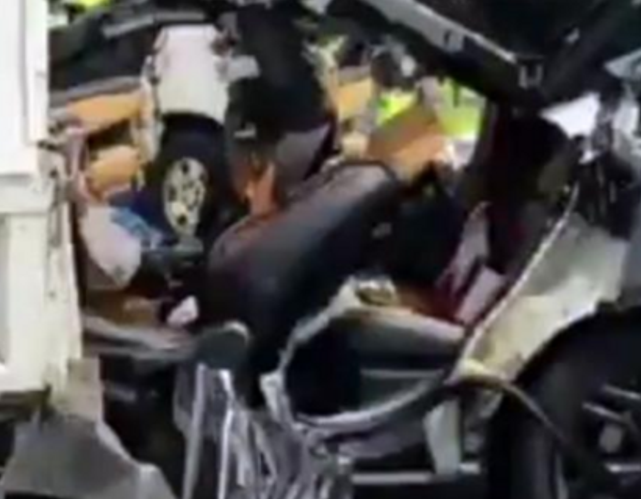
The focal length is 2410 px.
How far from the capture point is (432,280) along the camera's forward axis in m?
7.35

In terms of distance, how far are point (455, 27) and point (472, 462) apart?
4.03ft

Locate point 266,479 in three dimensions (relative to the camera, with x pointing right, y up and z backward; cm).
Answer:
(-12, -50, -529)

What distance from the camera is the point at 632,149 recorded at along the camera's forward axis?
6655 mm

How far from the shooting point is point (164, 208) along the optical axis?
367 inches

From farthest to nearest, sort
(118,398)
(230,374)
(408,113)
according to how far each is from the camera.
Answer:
(408,113)
(118,398)
(230,374)

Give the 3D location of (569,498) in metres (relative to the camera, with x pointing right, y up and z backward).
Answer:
(0.69, -0.69, -6.61)

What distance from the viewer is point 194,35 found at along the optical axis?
9.02 metres

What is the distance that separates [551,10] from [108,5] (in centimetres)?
137

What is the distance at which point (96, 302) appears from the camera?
7.11 m

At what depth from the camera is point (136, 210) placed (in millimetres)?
8571

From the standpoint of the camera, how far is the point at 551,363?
6.61 metres

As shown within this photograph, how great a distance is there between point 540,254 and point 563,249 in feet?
0.22

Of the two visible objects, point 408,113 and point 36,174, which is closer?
point 36,174

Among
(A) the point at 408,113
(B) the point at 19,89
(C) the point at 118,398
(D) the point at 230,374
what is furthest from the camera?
(A) the point at 408,113

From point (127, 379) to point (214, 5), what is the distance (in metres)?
1.30

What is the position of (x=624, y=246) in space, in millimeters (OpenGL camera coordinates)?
(838, 9, -6610)

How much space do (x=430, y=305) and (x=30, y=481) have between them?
2672 mm

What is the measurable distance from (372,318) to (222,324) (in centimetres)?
43

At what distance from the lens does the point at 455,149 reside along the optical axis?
24.8ft

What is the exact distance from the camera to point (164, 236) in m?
8.11

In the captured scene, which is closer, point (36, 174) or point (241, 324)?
point (36, 174)

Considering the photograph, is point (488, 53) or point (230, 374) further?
point (488, 53)
